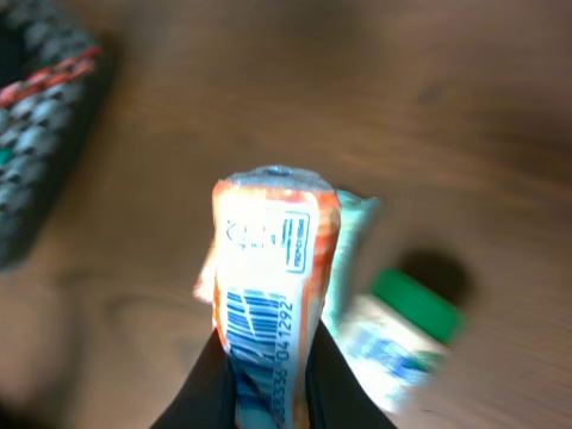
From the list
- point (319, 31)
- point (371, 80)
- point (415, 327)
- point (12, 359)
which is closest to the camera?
point (415, 327)

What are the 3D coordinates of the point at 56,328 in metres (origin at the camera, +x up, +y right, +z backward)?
(-0.135, -0.272, -0.440)

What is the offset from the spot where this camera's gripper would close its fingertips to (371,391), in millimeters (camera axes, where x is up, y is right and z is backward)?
(-83, 62, -165)

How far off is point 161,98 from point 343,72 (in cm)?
22.7

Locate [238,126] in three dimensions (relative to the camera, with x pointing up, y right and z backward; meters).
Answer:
(0.096, -0.052, -0.422)

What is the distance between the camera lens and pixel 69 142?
1.580 ft

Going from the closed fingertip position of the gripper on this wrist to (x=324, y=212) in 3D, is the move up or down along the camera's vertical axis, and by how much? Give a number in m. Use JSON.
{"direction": "up", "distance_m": 0.035}

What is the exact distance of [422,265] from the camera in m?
0.33

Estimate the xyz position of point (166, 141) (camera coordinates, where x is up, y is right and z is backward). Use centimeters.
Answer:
(8.8, -14.3, -45.3)

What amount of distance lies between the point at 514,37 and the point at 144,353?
46.1cm

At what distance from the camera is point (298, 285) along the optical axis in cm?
7.0

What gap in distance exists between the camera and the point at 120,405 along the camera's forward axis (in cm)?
38.8

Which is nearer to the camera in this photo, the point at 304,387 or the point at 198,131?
the point at 304,387

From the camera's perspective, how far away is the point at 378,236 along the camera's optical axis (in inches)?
13.57

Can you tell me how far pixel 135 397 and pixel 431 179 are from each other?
357 mm

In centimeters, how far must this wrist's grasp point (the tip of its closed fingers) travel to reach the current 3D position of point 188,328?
31.3

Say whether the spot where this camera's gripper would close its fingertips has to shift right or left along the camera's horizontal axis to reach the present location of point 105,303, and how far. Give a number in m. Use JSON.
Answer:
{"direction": "left", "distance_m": 0.199}

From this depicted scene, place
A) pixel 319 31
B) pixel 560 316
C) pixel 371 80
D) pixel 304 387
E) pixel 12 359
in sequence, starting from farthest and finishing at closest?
pixel 12 359, pixel 319 31, pixel 371 80, pixel 560 316, pixel 304 387

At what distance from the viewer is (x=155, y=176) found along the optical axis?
0.45 metres

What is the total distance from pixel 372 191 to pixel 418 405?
17.8cm

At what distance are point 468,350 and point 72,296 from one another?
0.42m

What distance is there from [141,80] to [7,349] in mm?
381

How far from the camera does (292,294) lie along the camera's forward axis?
0.230 feet

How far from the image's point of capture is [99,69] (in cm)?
49.2

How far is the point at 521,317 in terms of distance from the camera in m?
0.30

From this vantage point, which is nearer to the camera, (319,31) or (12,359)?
(319,31)

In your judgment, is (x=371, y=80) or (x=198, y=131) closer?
(x=371, y=80)
